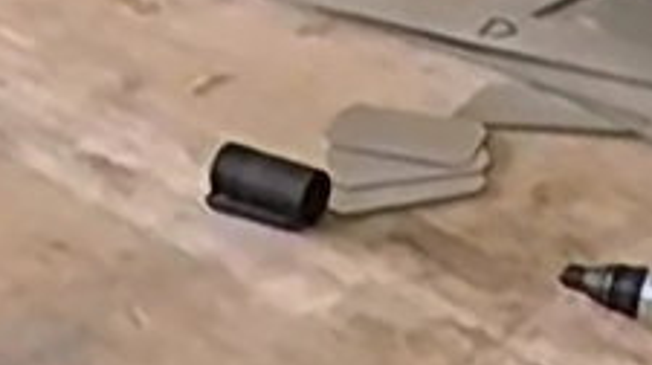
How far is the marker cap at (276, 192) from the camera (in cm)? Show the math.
Endpoints: (208, 171), (328, 207)
True span: about 3.8 cm
Apparent span = sqrt((328 - 208)^2 + (207 - 171)^2) = 125 px
Focal length: about 1740 px
Distance from the camera = focal length * true span / apparent span = 1740 * 3.8 / 125 = 52.9 cm
